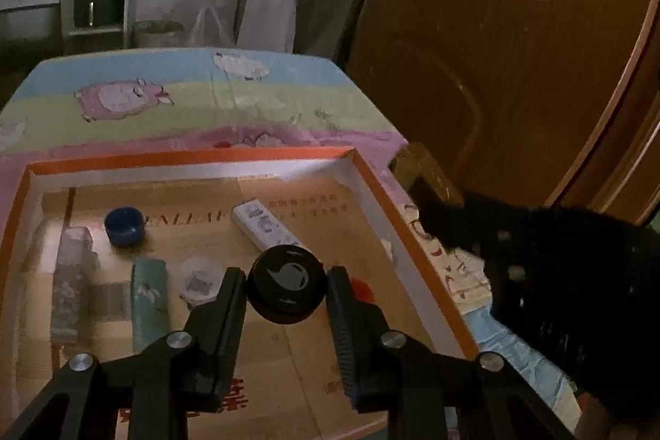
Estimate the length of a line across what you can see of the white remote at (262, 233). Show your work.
Real size ≈ 2.6 cm
Endpoints: (253, 243), (277, 218)
Size in pixels = √((277 − 253)² + (243 − 218)²) = 35 px
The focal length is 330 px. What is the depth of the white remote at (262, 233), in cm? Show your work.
Distance = focal length × real size ÷ size in pixels = 330 × 2.6 ÷ 35 = 24.5 cm
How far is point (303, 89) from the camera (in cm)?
46.8
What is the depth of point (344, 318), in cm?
9.1
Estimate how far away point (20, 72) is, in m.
1.223
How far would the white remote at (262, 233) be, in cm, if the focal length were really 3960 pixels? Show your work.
Distance = focal length × real size ÷ size in pixels = 3960 × 2.6 ÷ 35 = 294.2 cm
